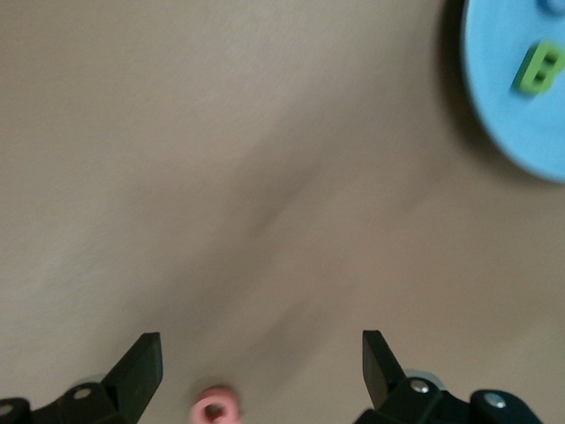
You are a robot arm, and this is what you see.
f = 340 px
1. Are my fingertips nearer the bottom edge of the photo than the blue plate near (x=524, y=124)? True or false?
True.
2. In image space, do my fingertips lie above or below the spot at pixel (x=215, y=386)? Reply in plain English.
In the camera image, the fingertips are above the spot at pixel (x=215, y=386).
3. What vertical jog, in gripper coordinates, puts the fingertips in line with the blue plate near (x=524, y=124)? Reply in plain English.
Go 112mm up.
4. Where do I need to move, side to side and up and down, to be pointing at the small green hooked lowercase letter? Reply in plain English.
That's 184mm right and 153mm up.
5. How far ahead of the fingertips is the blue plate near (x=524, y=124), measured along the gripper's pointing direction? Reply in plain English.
81mm in the pointing direction.
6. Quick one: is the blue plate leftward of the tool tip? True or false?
False
